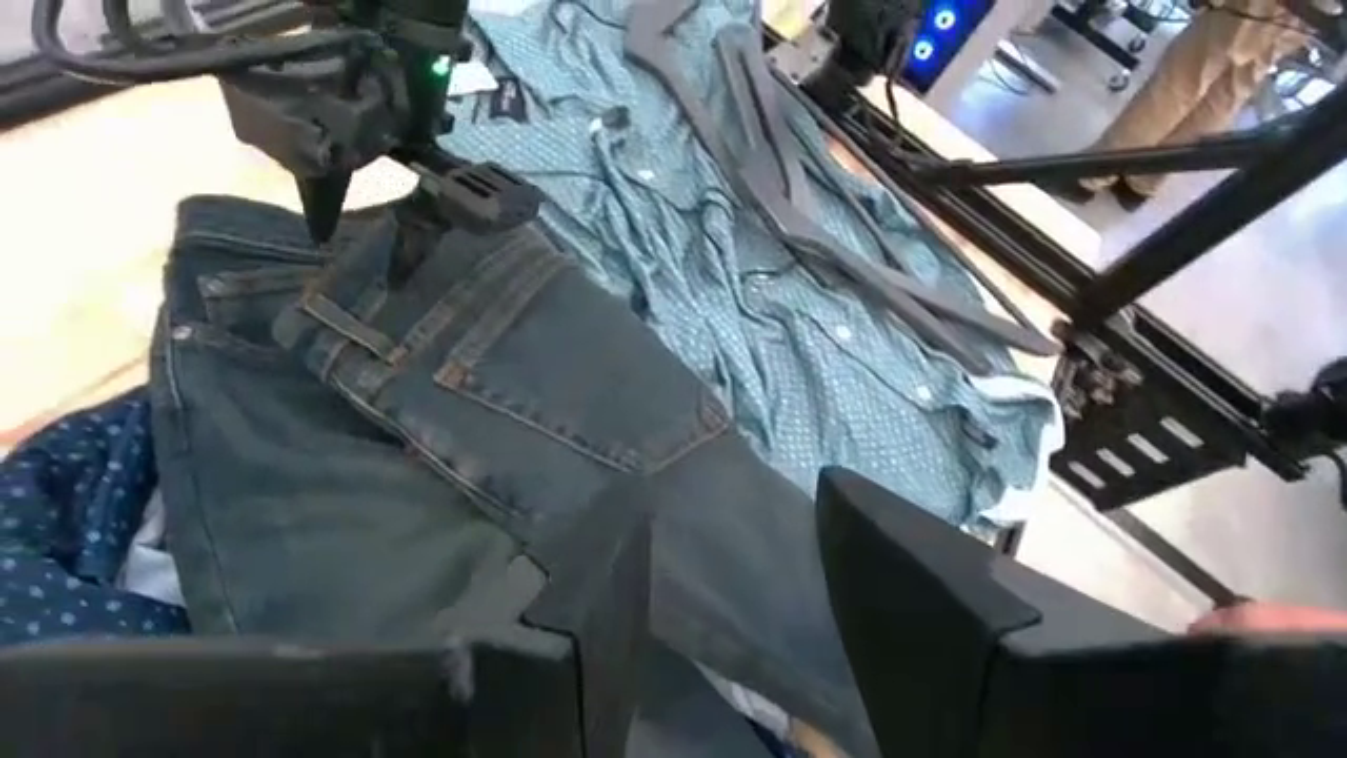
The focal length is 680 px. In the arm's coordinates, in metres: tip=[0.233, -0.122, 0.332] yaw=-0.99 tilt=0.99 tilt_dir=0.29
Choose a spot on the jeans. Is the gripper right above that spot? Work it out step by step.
Jeans: at (421, 422)
Spot straight below the gripper: (453, 733)
Offset right in the picture ≈ -0.051 m
Offset up in the picture ≈ 0.154 m
Picture right, in the arm's axes = (cos(yaw), sin(yaw)) = (cos(-0.99), sin(-0.99)) = (0.549, -0.836)
Picture up, in the arm's axes = (-sin(yaw), cos(yaw)) = (0.836, 0.549)
Move = offset right × picture right + offset up × picture up = -0.051 × (0.549, -0.836) + 0.154 × (0.836, 0.549) = (0.101, 0.127) m
Goal = tip + move = (0.233, -0.122) + (0.101, 0.127) = (0.334, 0.005) m
Length of the move = √(0.101² + 0.127²) = 0.162 m
Lined up (within 0.02 m)? 0.162 ≥ 0.02, so no
